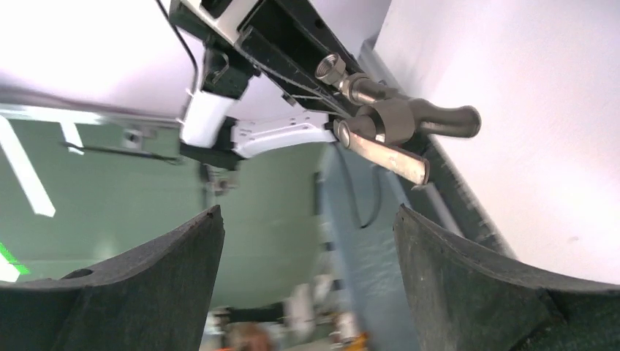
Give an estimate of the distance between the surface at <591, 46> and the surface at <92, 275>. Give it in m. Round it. 0.41 m
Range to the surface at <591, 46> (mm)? 296 mm
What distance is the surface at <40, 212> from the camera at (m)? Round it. 1.37 m
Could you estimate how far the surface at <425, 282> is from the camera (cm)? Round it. 11 cm
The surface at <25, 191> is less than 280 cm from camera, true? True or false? True
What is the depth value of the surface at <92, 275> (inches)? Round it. 3 in
